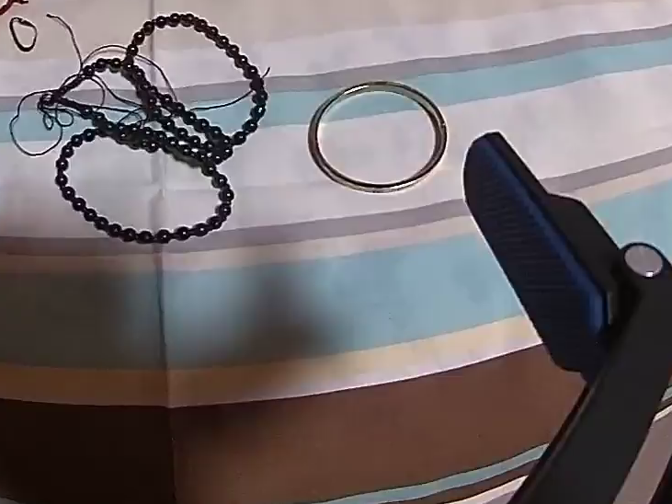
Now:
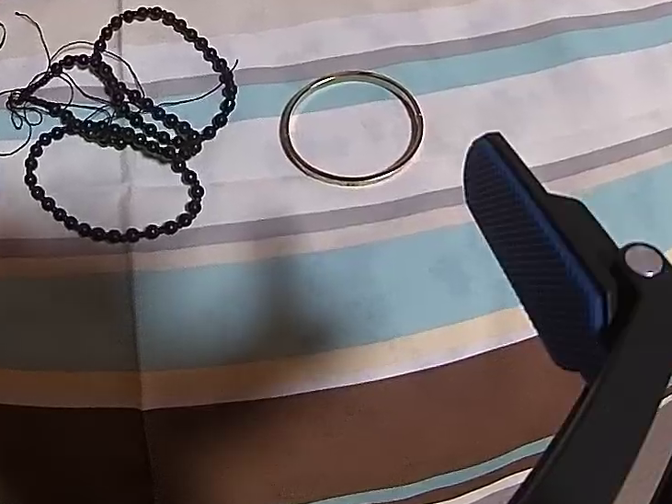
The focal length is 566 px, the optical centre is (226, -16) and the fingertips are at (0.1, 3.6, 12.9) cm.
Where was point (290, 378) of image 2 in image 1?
[312, 378]
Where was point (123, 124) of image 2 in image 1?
[155, 127]
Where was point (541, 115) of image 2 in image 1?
[559, 127]
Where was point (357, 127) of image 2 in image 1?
[384, 136]
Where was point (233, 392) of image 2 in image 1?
[256, 391]
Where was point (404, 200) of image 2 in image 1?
[427, 207]
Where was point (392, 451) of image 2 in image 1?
[411, 450]
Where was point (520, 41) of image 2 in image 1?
[541, 56]
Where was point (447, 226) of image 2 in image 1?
[469, 233]
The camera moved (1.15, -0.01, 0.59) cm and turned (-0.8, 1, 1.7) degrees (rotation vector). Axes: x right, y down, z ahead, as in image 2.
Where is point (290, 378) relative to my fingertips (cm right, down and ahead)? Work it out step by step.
Same point in image 1: (312, 378)
Lens distortion: too large to triangulate
Depth by eye ≈ 17.6 cm
Right of the camera ≈ 2.4 cm
Down from the camera ≈ 14.9 cm
From the fingertips = (right, down, depth) - fingertips = (2.4, 14.9, 17.6) - (0.1, 3.6, 12.9) = (2.3, 11.3, 4.7) cm
Between the fingers? no
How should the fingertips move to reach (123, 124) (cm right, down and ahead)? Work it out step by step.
Same point in image 1: (155, 127)
Lens distortion: too large to triangulate
Depth by eye ≈ 25.2 cm
Right of the camera ≈ -4.7 cm
Down from the camera ≈ 6.4 cm
From the fingertips = (right, down, depth) - fingertips = (-4.7, 6.4, 25.2) - (0.1, 3.6, 12.9) = (-4.8, 2.8, 12.3) cm
Between the fingers? no
